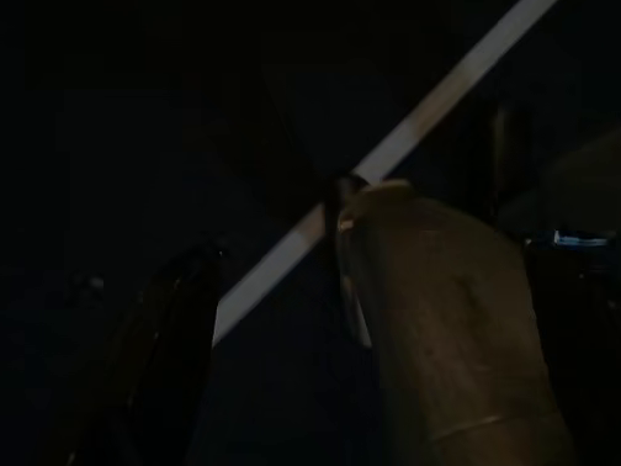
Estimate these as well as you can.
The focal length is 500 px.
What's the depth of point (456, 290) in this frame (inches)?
approximately 5.6 inches
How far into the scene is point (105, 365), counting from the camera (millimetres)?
approximately 73 millimetres
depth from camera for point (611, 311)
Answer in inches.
approximately 2.9 inches
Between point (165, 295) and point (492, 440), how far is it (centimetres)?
approximately 7.7 centimetres
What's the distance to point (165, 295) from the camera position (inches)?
approximately 3.3 inches
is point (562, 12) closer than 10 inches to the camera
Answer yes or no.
no
